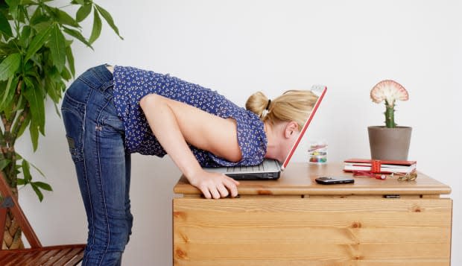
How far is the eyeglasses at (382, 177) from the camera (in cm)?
155.6
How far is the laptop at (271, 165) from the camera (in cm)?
149.8
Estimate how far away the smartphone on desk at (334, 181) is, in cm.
145.2
